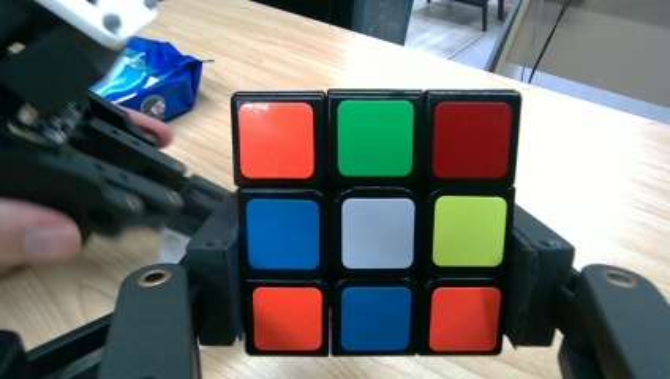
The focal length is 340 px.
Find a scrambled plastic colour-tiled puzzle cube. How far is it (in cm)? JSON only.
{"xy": [375, 168], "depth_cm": 7.3}
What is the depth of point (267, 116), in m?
0.072
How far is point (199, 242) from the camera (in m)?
0.071
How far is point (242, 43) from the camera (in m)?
0.457
